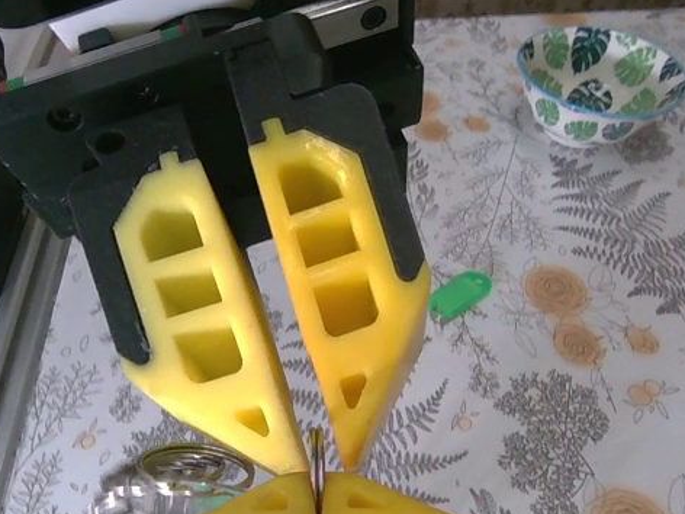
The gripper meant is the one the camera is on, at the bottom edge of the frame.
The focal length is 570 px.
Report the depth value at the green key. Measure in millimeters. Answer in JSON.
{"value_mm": 361}

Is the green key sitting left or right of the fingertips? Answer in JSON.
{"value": "right"}

